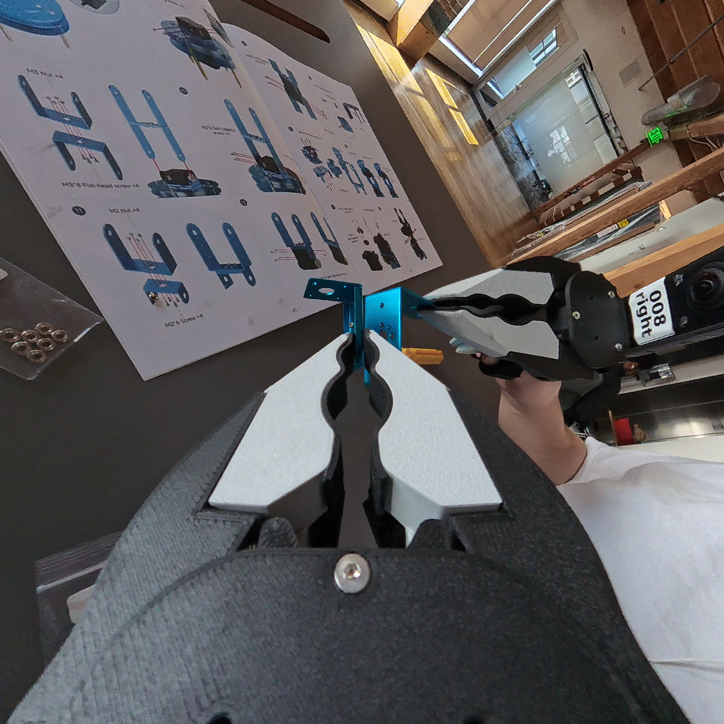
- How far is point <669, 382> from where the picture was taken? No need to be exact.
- 401 cm.
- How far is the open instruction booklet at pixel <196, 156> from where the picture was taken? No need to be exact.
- 21 cm.
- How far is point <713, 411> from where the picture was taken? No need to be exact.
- 367 cm.
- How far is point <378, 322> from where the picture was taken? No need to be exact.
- 17 cm.
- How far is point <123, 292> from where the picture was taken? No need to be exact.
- 16 cm.
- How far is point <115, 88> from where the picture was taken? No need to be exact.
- 19 cm.
